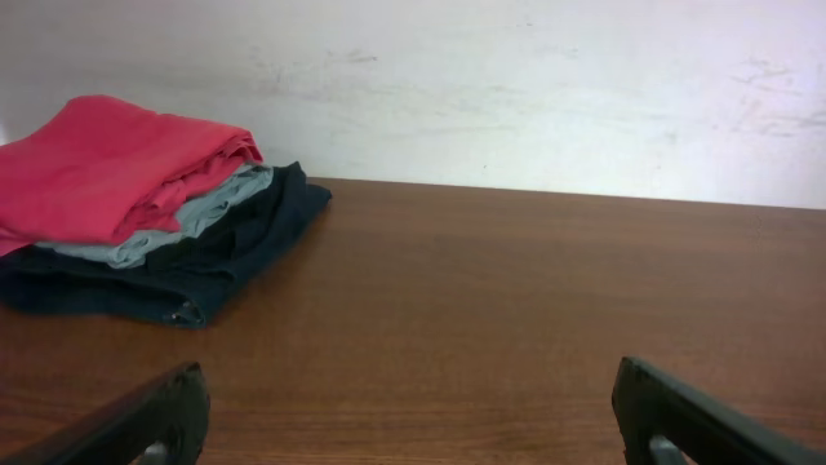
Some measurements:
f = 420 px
From the end effector fingertips to the wrinkled cloth @ 53,283 it is 15.2 inches.
The side-to-side move that centers the gripper on the pale grey garment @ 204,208 is 7.9 inches left.
Only counting the approach direction, the pale grey garment is forward of the fingertip plane by 11.7 inches.
